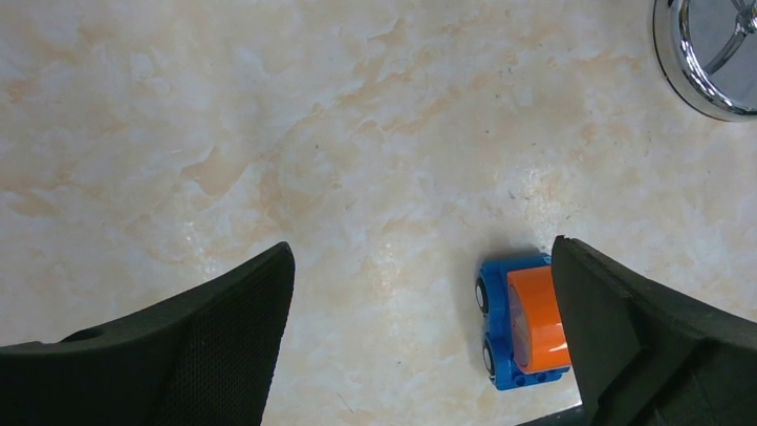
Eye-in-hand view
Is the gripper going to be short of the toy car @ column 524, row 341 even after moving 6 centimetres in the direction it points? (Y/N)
N
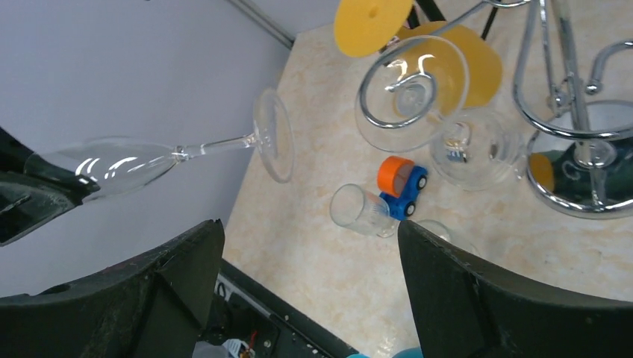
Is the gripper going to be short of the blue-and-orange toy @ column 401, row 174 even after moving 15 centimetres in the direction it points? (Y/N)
Y
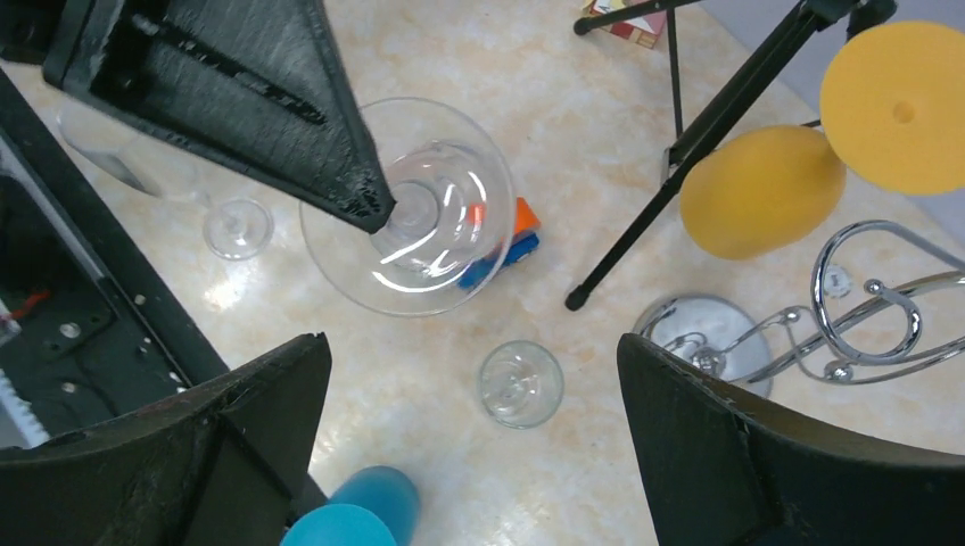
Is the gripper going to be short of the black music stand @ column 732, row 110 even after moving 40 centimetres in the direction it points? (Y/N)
N
